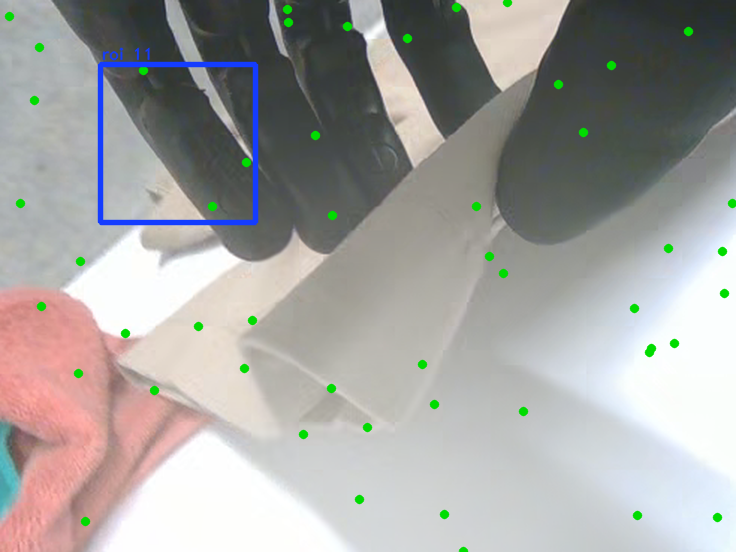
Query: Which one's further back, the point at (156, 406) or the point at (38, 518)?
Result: Looks like the point at (156, 406).
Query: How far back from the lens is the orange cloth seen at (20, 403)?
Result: 26.2 cm, roughly.
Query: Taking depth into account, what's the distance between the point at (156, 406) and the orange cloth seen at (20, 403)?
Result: About 5.8 cm.
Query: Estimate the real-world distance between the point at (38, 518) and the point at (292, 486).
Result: That's roughly 10.3 cm.
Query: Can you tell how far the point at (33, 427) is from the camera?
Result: About 26.0 cm from the camera.
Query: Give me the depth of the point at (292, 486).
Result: 23.4 cm or so.
